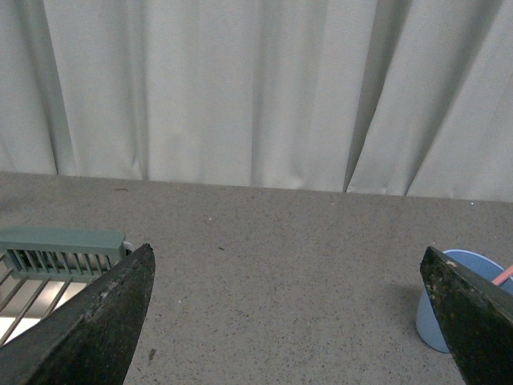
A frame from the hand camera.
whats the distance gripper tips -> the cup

357 millimeters

